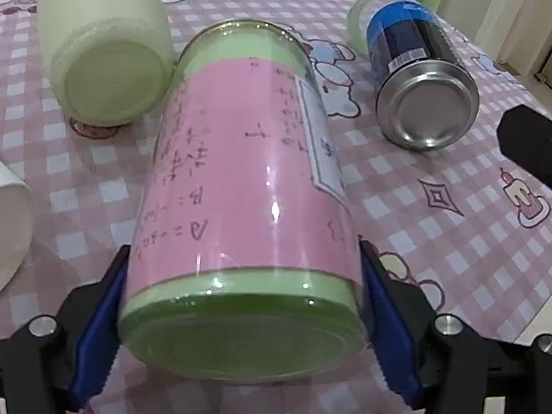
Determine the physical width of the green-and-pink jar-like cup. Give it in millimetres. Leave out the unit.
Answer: 55
